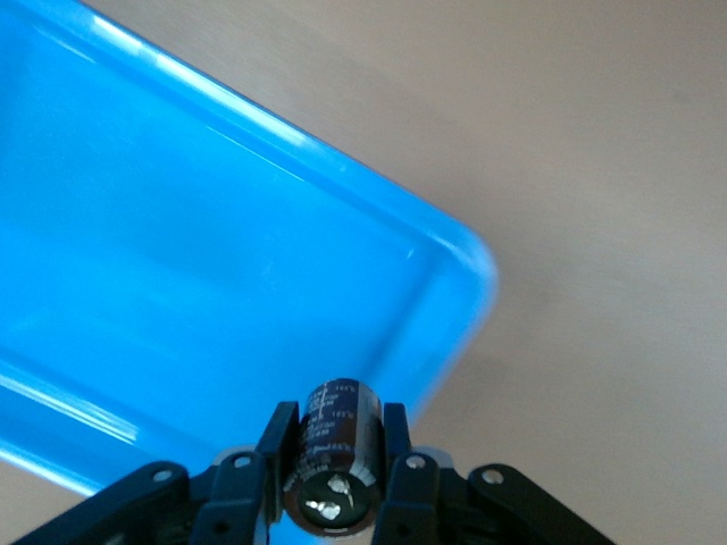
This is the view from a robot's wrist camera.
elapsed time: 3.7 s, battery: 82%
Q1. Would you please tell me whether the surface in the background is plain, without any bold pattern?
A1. Yes, it is plain.

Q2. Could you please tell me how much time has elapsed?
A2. 3.7 s

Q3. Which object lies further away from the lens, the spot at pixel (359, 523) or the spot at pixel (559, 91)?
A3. spot at pixel (559, 91)

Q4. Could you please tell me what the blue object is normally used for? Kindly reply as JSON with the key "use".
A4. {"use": "holding or carrying items"}

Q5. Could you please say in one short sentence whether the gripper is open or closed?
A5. The gripper is closed around an object.

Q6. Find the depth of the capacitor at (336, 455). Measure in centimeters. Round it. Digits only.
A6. 13

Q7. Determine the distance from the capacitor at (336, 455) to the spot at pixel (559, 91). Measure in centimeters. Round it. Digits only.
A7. 22

